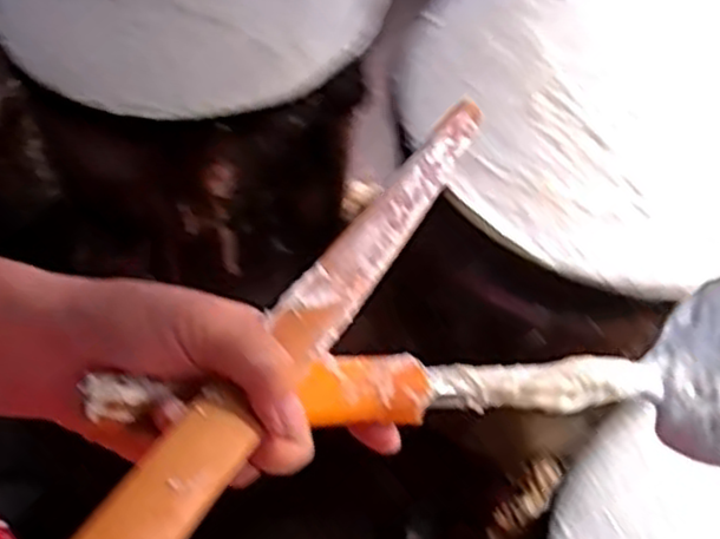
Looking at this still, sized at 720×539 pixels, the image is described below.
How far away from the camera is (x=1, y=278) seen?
304 mm

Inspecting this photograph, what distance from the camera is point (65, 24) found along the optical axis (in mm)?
766

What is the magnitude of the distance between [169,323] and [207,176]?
549 mm

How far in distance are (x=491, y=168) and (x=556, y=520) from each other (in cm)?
28.5

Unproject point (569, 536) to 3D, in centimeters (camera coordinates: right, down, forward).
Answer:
(13.6, 17.8, 54.1)

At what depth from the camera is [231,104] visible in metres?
0.744

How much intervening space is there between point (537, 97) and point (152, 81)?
33.0cm

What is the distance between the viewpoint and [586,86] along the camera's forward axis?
30.12 inches

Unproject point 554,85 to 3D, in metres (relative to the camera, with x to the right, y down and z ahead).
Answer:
(0.158, -0.149, 0.745)

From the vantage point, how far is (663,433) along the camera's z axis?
1.410ft

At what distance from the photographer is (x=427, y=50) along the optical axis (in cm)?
78.6

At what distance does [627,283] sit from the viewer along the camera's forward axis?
0.643 m

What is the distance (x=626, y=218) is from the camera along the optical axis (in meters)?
0.692

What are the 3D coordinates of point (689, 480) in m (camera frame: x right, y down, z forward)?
(0.215, 0.143, 0.558)

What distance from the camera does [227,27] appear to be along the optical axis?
77.5 centimetres
